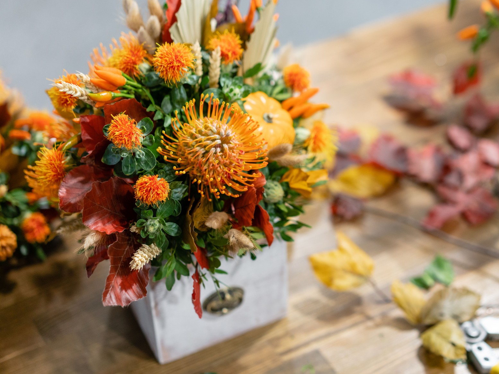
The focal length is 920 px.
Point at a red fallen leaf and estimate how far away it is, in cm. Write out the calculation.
Position in the image: (123, 274)
Endpoints: (124, 233), (124, 306)
Apparent size = 306 - 233 = 73 px
Physical size ≈ 6.6 cm
Distance from the camera = focal length × physical size / apparent size = 920 × 6.6 / 73 = 83.2 cm
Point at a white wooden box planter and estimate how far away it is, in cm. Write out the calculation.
Position in the image: (212, 329)
Endpoints: (144, 334), (286, 275)
Apparent size = √((286 - 144)² + (334 - 275)²) = 154 px
Physical size ≈ 16.1 cm
Distance from the camera = focal length × physical size / apparent size = 920 × 16.1 / 154 = 96.2 cm
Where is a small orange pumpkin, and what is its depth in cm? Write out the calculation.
Position in the image: (270, 118)
Endpoints: (250, 93), (290, 143)
Apparent size = √((290 - 250)² + (143 - 93)²) = 64 px
Physical size ≈ 6.3 cm
Distance from the camera = focal length × physical size / apparent size = 920 × 6.3 / 64 = 90.6 cm
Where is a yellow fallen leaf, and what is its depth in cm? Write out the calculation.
Position in the image: (362, 181)
Endpoints: (328, 183), (395, 179)
Apparent size = √((395 - 328)² + (183 - 179)²) = 67 px
Physical size ≈ 8.6 cm
Distance from the camera = focal length × physical size / apparent size = 920 × 8.6 / 67 = 118.1 cm
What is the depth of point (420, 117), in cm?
132.1
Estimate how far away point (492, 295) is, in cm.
104.3
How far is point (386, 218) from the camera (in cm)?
115.2
